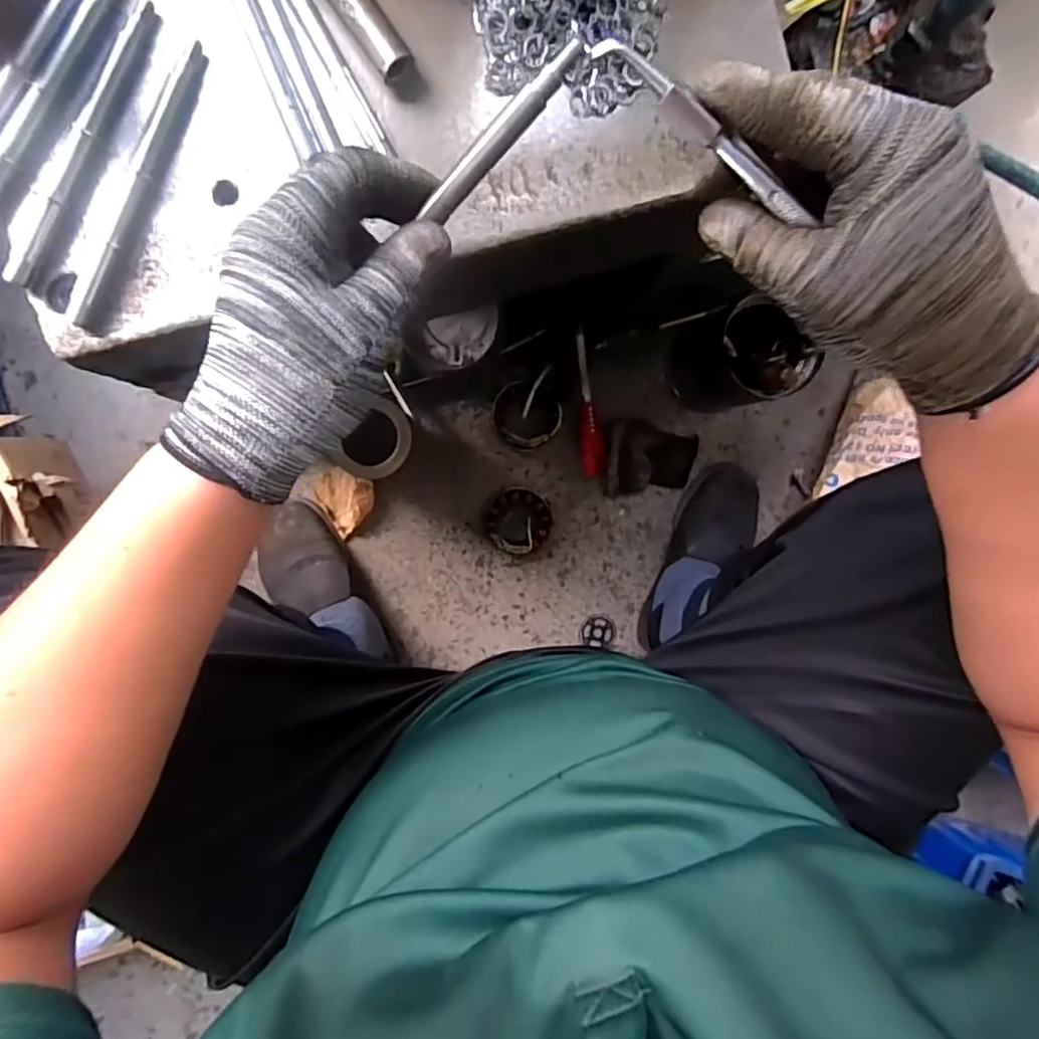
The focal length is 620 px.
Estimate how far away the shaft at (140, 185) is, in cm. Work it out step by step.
Opposite edges: (194, 41), (79, 328)
True size ≈ 16.7 cm
Size in pixels = √((194 - 79)² + (328 - 41)²) = 309 px
Distance = focal length × true size / size in pixels = 620 × 16.7 / 309 = 33.5 cm
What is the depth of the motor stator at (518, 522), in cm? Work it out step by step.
Opposite edges: (482, 521), (553, 521)
True size ≈ 9.2 cm
Size in pixels = 553 - 482 = 71 px
Distance = focal length × true size / size in pixels = 620 × 9.2 / 71 = 80.3 cm
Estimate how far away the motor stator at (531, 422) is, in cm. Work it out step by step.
Opposite edges: (492, 414), (563, 414)
True size ≈ 9.0 cm
Size in pixels = 563 - 492 = 71 px
Distance = focal length × true size / size in pixels = 620 × 9.0 / 71 = 78.6 cm
